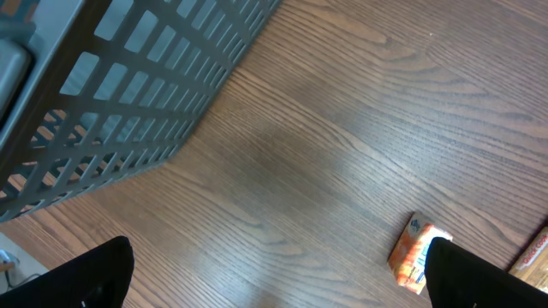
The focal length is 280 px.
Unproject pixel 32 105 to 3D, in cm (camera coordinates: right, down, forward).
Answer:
(-11.6, -2.4, 13.2)

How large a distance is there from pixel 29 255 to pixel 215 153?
359 millimetres

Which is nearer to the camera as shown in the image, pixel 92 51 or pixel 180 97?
pixel 92 51

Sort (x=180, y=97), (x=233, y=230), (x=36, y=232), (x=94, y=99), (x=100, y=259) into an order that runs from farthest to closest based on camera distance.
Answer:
(x=36, y=232) → (x=233, y=230) → (x=180, y=97) → (x=94, y=99) → (x=100, y=259)

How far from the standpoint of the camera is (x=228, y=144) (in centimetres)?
37.8

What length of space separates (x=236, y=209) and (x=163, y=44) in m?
0.23

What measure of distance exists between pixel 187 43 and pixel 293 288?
0.32 meters

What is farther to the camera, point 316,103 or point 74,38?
point 316,103

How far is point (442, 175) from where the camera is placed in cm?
33.3

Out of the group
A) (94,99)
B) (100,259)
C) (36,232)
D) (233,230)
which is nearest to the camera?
(100,259)

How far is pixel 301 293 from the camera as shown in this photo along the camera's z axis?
1.211 feet

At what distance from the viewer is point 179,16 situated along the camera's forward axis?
18.7cm

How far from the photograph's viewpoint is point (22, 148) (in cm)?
14.5

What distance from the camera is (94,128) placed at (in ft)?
0.60

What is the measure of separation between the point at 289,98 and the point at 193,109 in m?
0.12

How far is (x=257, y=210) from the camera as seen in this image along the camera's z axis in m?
0.38

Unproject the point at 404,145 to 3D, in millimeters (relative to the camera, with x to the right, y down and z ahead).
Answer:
(159, -11, 339)

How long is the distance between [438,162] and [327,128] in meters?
0.14

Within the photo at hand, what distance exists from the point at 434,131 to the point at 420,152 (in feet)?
0.10

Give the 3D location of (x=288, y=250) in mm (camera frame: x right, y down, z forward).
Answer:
(19, 127, 370)

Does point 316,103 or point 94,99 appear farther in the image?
point 316,103

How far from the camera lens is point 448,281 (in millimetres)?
86

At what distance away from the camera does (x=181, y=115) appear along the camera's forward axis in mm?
310
